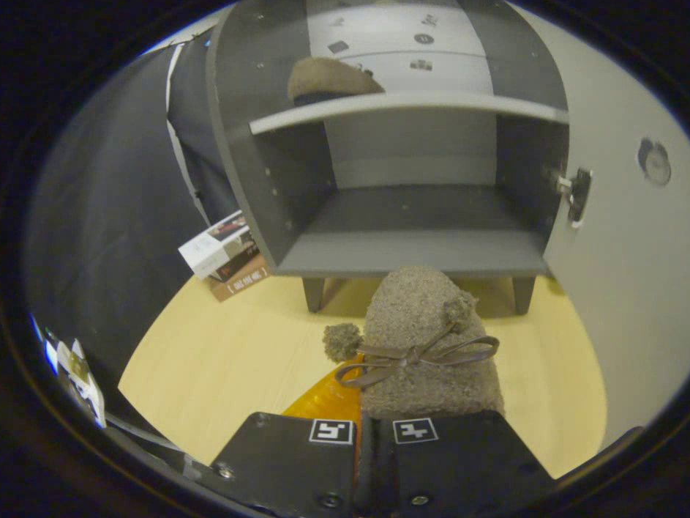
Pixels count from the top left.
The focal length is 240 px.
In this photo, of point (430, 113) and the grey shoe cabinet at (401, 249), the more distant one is point (430, 113).
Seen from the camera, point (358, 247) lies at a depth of thirty centimetres.
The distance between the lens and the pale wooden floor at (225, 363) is thirty-three centimetres.
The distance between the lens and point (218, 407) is twenty-five centimetres.
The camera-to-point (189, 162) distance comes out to seventy-three centimetres.
